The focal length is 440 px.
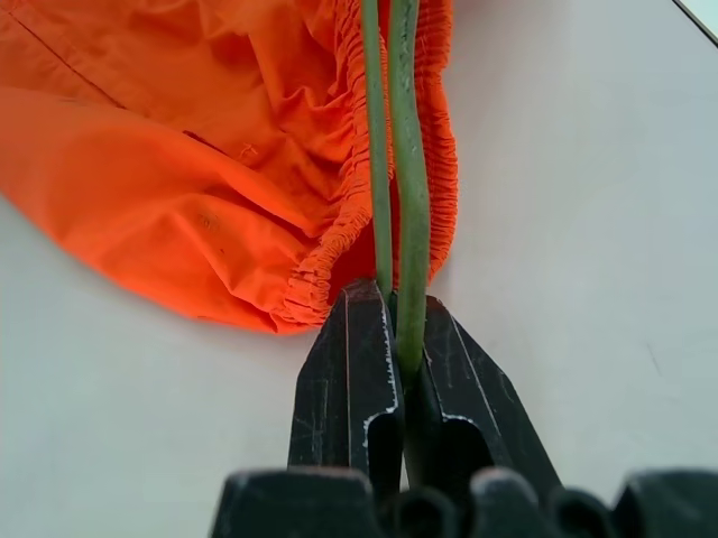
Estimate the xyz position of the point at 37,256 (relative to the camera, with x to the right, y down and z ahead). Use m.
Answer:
(-0.116, -0.005, 0.162)

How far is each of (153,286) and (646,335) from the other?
17.9 centimetres

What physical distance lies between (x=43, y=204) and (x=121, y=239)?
34 millimetres

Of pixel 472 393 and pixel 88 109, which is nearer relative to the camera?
pixel 472 393

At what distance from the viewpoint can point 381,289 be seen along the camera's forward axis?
0.278ft

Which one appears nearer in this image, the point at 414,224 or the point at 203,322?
the point at 414,224

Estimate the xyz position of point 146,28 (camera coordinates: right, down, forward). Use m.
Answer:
(-0.089, -0.104, 0.189)

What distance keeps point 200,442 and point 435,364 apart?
0.102m

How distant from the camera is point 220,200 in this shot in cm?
14.4

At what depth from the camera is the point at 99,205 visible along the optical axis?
0.486ft

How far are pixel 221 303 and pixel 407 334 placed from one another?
8.6 cm

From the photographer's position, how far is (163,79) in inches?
7.03

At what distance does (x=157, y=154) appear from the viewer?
148 mm

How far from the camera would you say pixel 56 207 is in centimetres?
14.9

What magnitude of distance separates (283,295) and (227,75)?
10.4 centimetres

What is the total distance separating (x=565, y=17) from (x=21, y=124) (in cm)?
24.0

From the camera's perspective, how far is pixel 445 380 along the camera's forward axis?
0.208 ft

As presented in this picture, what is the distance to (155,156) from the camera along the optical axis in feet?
0.487

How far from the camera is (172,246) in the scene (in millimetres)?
141

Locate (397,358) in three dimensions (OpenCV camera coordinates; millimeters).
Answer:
(7, 13, 66)
